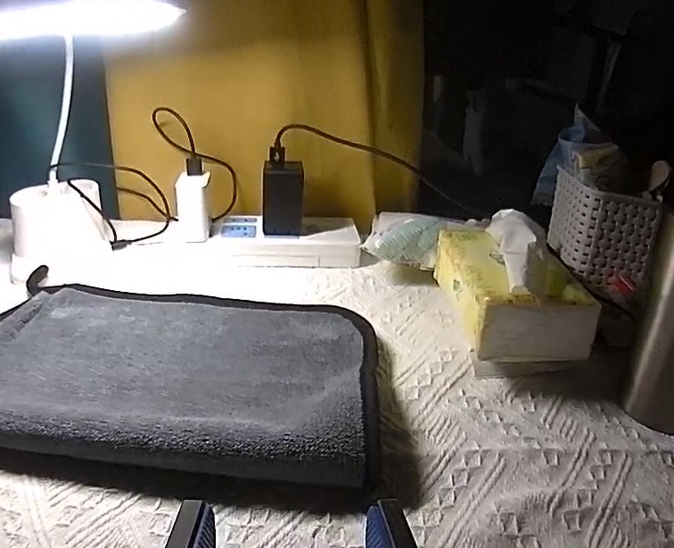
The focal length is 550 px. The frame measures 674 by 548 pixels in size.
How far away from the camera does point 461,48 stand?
21.86 inches

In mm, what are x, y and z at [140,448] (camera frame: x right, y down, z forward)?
(-107, 93, 276)

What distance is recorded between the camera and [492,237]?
442 mm

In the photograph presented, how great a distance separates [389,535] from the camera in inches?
3.82

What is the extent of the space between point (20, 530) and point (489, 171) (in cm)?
56.2

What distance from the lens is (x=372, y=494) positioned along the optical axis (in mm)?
287

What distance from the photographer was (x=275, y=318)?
434mm

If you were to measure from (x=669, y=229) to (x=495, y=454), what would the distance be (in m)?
0.190

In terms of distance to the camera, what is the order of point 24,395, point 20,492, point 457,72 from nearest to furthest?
point 20,492, point 24,395, point 457,72

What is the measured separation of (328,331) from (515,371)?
5.80 inches

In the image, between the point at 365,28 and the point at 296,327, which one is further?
the point at 365,28

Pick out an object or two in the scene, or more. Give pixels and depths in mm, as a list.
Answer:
- yellow tissue box (521, 305): 360 mm

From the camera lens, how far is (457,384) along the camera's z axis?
389mm

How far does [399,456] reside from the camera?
31.6cm

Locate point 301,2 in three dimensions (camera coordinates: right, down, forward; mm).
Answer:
(-27, -254, 466)

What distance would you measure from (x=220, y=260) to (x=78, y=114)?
23.8 centimetres

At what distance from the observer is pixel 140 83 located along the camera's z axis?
1.720 ft

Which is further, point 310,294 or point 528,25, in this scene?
point 528,25
